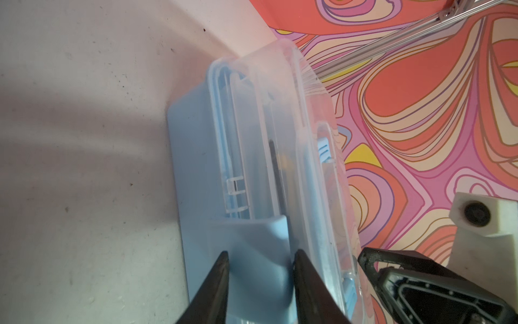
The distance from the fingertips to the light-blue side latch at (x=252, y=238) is 0.7 in.
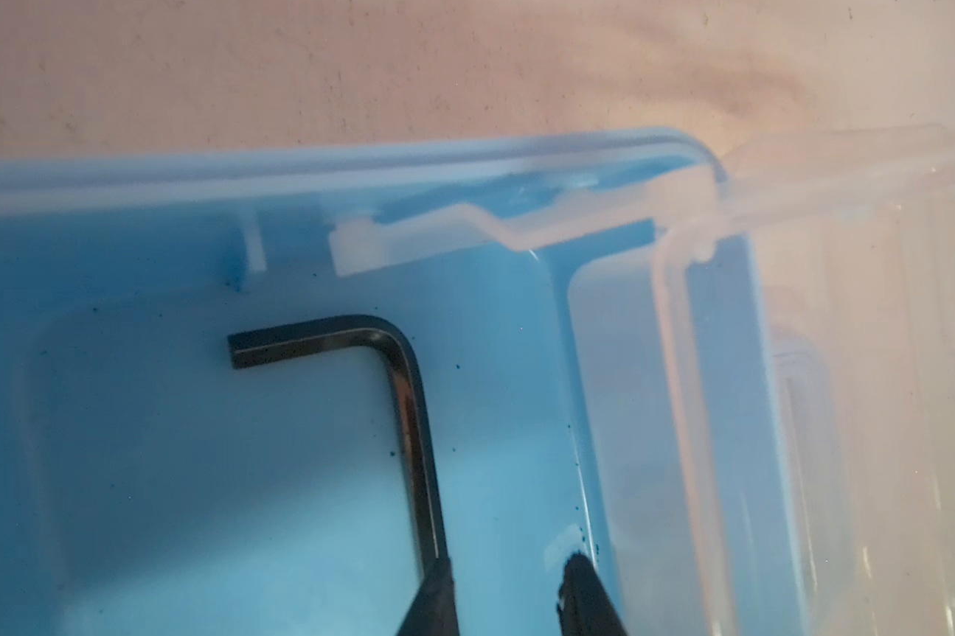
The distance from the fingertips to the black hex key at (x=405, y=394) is 2.4 in.
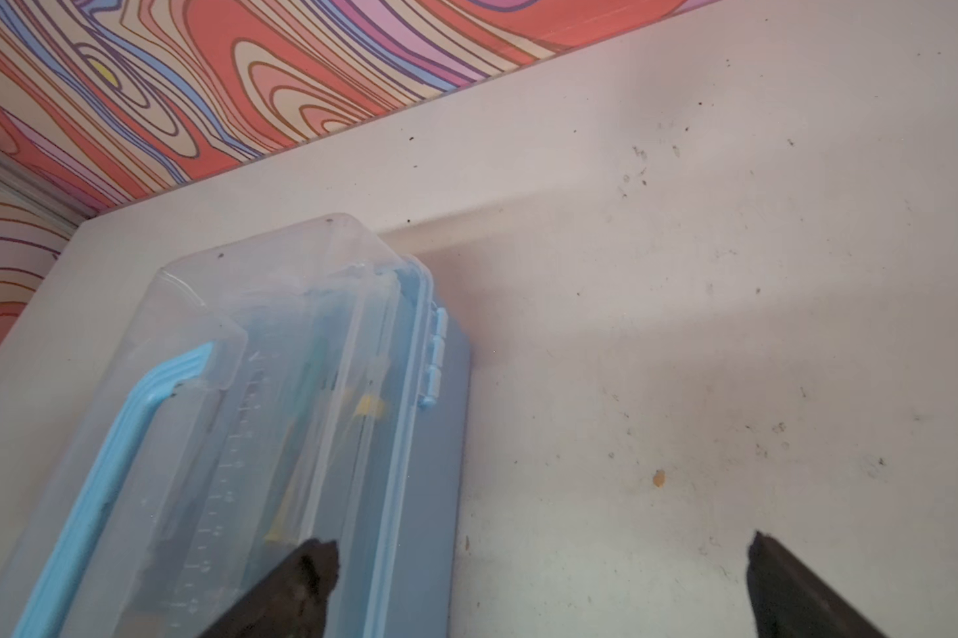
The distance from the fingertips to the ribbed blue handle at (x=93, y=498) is 8.1 in.
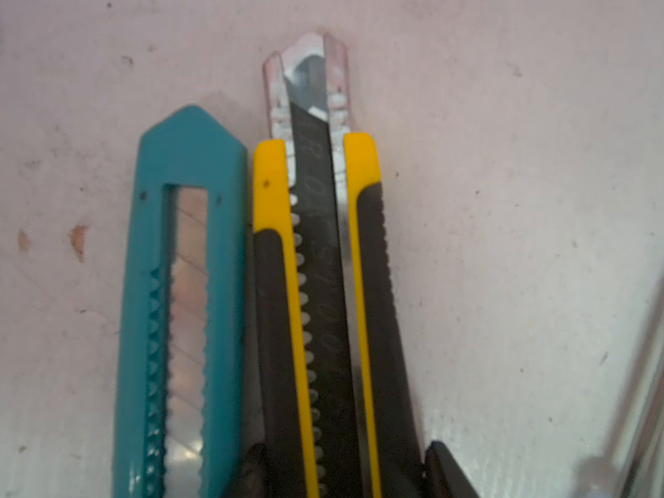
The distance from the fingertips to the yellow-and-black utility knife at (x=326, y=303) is 1.6 in.
